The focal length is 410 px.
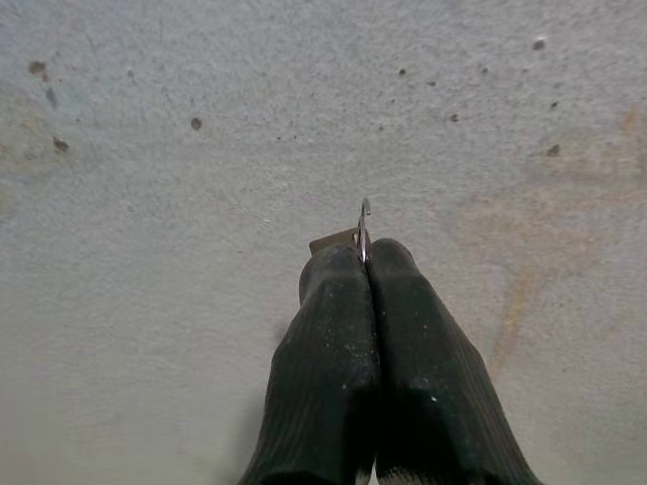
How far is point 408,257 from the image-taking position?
0.370 ft

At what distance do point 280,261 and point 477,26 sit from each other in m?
0.105

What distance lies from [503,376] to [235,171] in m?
0.156

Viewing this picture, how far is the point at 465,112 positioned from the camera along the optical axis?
0.412ft

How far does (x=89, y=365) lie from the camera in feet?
0.734

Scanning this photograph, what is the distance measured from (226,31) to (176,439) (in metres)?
0.242

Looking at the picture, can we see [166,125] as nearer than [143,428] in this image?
Yes

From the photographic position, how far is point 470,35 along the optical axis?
0.373ft

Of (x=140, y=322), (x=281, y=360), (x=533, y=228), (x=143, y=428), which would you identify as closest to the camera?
(x=281, y=360)

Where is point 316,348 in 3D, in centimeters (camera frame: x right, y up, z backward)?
(-0.1, -1.6, -6.0)

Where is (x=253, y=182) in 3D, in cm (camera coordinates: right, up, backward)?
(-2.6, 1.9, -14.7)

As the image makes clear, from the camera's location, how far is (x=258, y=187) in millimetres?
148

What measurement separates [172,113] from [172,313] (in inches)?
3.86

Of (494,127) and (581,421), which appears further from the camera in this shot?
(581,421)

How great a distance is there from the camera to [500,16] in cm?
11.0

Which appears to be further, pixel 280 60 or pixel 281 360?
pixel 280 60

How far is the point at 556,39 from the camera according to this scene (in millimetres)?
112

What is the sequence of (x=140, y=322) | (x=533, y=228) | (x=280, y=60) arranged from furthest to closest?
(x=140, y=322), (x=533, y=228), (x=280, y=60)

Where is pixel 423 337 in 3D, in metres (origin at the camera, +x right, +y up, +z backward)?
(0.015, -0.015, -0.063)

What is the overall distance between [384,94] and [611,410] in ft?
0.632

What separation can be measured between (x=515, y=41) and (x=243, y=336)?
160 mm

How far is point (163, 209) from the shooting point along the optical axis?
15.8 cm

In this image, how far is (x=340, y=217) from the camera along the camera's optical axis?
151 mm
